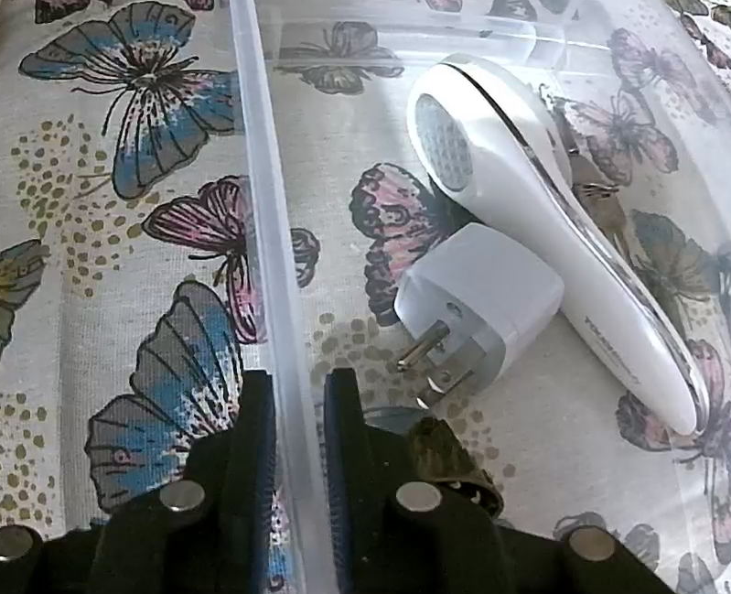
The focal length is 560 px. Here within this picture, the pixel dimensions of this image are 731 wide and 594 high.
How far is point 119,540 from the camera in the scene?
6.7 cm

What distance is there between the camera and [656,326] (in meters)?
0.153

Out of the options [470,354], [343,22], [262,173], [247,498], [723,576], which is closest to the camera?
[247,498]

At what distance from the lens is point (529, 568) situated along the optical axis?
0.241 feet

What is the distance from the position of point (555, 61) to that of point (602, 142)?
4.5 cm

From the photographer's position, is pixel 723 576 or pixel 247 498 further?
pixel 723 576

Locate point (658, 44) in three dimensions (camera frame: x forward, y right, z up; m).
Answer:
(0.177, 0.114, 0.091)

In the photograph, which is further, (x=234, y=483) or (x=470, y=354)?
(x=470, y=354)

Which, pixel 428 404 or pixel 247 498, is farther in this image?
pixel 428 404

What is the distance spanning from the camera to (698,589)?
0.158 meters

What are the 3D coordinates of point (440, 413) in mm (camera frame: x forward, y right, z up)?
(165, 23, -35)

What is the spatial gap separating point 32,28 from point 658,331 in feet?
0.877

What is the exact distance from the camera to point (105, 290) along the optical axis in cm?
15.5

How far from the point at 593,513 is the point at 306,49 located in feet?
0.662

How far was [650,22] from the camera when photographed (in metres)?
0.177

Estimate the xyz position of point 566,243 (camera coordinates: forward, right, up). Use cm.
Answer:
(16.1, 6.1, 1.5)

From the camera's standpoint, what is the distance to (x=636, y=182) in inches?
8.92

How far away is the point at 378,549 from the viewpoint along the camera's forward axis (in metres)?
0.076

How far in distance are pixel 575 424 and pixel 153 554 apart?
145 mm

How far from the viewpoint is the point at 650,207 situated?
22.2 cm

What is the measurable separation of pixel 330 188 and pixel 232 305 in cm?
5.4

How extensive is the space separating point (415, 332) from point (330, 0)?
0.445 feet

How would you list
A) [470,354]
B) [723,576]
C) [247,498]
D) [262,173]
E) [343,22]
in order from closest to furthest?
1. [247,498]
2. [262,173]
3. [470,354]
4. [723,576]
5. [343,22]
